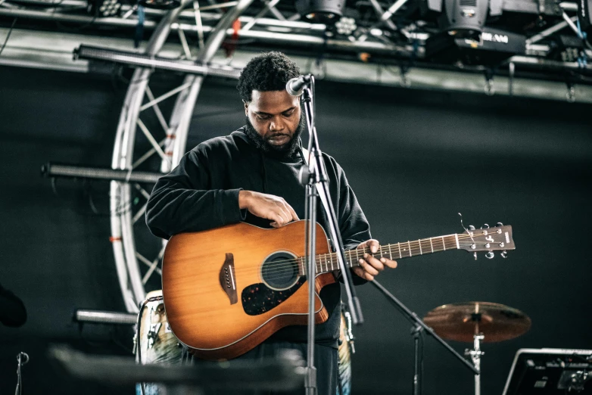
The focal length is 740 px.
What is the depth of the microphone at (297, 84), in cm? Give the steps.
Edges: (288, 93), (310, 74)
Actual size parallel to the image plane ≈ 11.0 cm
Size in pixels = √((310 − 288)² + (93 − 74)²) = 29 px
Distance = focal length × actual size ÷ size in pixels = 740 × 11.0 ÷ 29 = 280.7 cm
